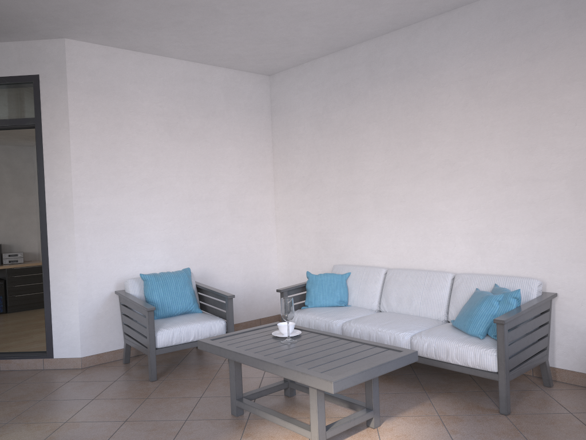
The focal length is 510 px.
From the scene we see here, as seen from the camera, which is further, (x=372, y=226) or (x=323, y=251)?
(x=323, y=251)

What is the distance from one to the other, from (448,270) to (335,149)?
171 centimetres

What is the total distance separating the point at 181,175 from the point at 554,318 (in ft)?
11.7

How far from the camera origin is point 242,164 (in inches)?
223

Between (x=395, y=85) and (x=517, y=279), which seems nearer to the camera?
(x=517, y=279)

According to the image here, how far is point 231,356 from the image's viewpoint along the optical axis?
123 inches

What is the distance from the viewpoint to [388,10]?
13.5 ft

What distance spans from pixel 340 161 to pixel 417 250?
1.24 metres

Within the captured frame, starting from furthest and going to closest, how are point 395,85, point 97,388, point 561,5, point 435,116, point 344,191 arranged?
point 344,191 → point 395,85 → point 435,116 → point 97,388 → point 561,5

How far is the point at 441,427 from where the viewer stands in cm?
299

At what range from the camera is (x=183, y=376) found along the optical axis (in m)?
4.14

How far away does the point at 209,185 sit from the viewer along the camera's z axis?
5.38 metres

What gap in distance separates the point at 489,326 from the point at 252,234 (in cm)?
300

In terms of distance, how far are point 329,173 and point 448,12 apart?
187 centimetres

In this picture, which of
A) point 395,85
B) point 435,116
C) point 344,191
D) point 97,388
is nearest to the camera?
point 97,388

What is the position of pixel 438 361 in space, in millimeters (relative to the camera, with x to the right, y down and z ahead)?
(994, 967, 3465)

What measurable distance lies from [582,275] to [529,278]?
338 millimetres

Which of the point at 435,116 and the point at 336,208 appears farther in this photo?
the point at 336,208

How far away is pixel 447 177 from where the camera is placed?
427 cm

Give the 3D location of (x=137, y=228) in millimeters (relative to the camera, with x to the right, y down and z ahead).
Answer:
(-1483, 85, 4843)

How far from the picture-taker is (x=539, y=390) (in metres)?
3.52

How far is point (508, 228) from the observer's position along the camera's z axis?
3890mm

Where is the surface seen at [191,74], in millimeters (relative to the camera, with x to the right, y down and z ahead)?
(-1052, -1502, 5255)
